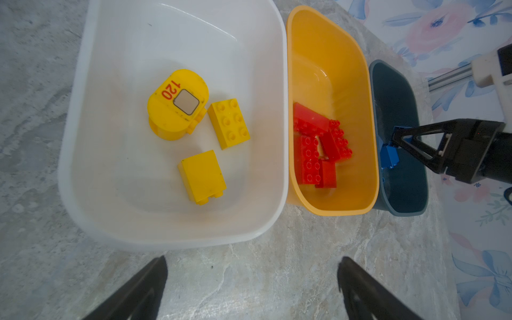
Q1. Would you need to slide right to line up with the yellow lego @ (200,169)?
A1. nope

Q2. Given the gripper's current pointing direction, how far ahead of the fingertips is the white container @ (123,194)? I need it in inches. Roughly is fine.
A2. 3 inches

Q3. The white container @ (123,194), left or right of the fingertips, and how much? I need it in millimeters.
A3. 114 millimeters to the left

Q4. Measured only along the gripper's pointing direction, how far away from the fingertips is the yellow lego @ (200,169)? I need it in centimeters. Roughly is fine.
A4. 9 centimeters

